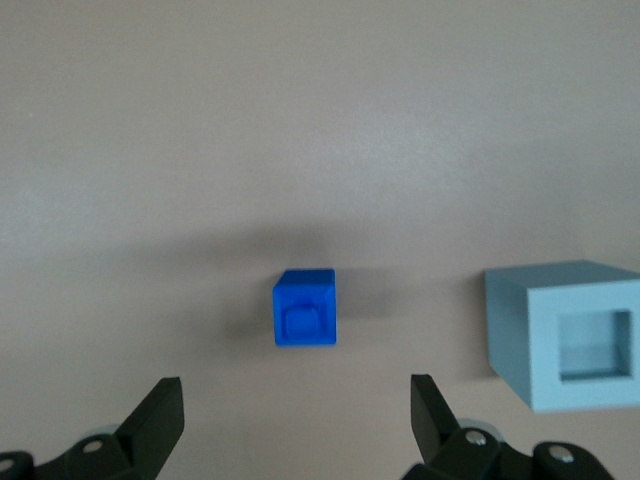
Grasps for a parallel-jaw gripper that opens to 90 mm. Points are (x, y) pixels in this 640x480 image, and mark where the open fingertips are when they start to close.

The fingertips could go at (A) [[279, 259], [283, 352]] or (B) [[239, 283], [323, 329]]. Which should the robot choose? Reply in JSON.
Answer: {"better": "A", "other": "finger_hits_object"}

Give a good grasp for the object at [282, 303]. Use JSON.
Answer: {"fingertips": [[264, 306], [349, 306]]}

